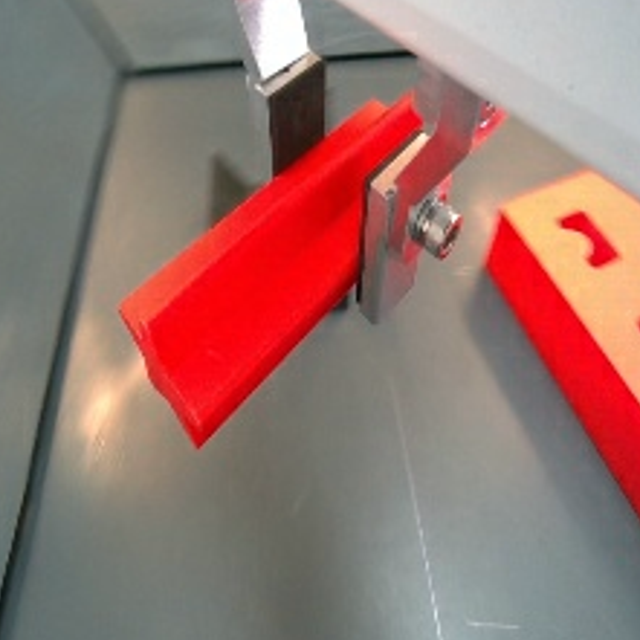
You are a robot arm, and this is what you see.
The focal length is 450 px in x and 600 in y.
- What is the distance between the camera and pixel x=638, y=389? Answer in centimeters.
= 26.9
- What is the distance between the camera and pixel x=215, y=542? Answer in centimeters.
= 27.6
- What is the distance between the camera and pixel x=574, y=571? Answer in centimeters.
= 26.7
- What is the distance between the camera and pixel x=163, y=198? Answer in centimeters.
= 42.8
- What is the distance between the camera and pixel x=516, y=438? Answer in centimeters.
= 30.9
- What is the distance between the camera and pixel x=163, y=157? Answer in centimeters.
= 45.6
